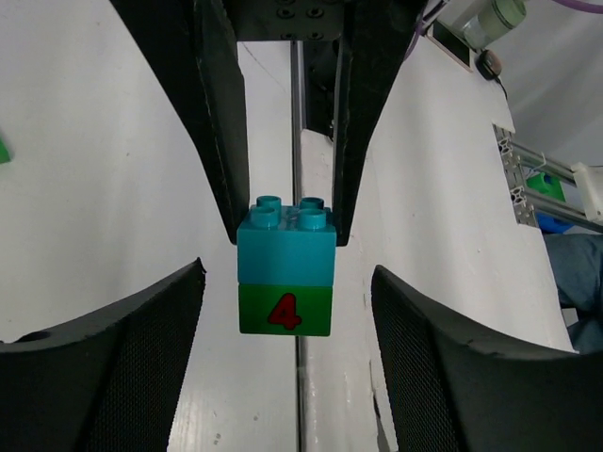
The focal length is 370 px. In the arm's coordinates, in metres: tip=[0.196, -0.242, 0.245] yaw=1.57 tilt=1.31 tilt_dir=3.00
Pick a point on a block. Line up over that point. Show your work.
Block: pixel (270, 310)
Going straight down, the gripper lands at: (285, 272)
Offset right in the image ≈ -0.012 m
Offset up in the image ≈ -0.019 m
Image right, in the arm's axes = (cos(yaw), sin(yaw)) = (cos(1.57), sin(1.57)) = (0.001, 1.000)
Image up, in the arm's axes = (-sin(yaw), cos(yaw)) = (-1.000, 0.001)
Move = offset right · image right + offset up · image up = -0.012 · (0.001, 1.000) + (-0.019) · (-1.000, 0.001) = (0.019, -0.012) m
Goal = tip + move = (0.196, -0.242) + (0.019, -0.012) = (0.215, -0.254) m
Distance to move = √(0.019² + (-0.012)²) = 0.022 m
Lined up before moving (within 0.02 m)? 0.022 ≥ 0.02, so no
